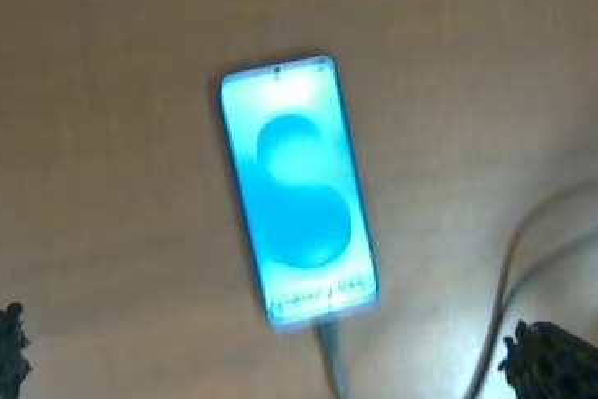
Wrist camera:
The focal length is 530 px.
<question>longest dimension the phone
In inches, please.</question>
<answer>6.3 inches</answer>
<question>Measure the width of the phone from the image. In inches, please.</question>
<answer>2.8 inches</answer>
